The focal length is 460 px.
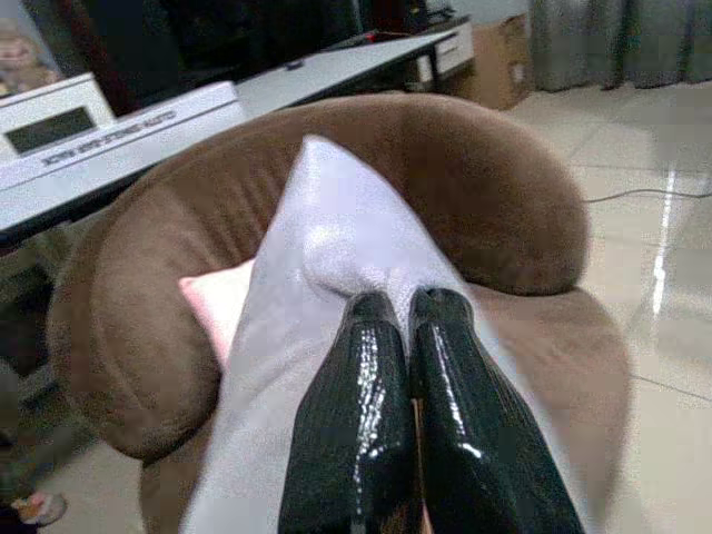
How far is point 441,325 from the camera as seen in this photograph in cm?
7.7

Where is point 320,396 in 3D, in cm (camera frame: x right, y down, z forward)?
(-0.6, 1.9, 6.7)

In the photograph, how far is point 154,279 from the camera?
67.2 centimetres

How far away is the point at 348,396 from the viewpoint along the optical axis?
0.213 ft

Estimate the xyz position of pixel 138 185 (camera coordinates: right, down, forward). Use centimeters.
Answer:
(-37.4, -13.5, 77.2)

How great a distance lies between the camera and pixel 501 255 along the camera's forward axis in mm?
735

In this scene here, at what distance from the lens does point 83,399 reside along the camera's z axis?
1.923ft

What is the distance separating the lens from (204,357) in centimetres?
65.9

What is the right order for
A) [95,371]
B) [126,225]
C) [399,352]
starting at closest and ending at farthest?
[399,352], [95,371], [126,225]

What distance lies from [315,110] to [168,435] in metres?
0.595

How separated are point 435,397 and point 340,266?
64 mm

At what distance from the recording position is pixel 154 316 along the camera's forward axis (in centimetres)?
64.0

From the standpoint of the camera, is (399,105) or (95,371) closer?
(95,371)

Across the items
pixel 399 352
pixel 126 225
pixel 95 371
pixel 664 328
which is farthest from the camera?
pixel 664 328

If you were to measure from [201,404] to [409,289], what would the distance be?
623 mm

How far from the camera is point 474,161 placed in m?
0.730

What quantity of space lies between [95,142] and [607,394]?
1.149 meters

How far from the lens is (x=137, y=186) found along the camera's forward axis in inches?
30.31

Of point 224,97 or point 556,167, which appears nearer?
point 556,167

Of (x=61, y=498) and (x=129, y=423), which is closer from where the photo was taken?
(x=129, y=423)

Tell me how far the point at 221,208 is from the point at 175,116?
0.511 m

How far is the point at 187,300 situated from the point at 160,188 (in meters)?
0.210

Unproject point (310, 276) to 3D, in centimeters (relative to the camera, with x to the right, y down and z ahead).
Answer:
(-1.4, 0.3, 13.6)
